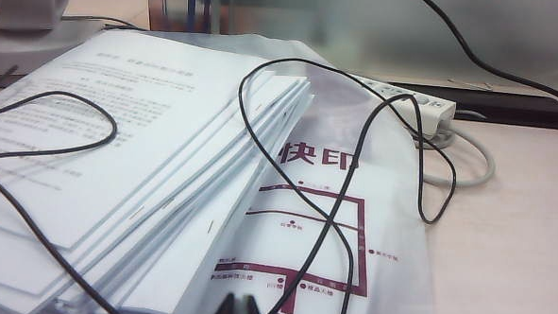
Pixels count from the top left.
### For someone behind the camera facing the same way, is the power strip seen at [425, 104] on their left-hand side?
no

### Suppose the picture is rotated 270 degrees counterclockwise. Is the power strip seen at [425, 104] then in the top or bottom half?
bottom

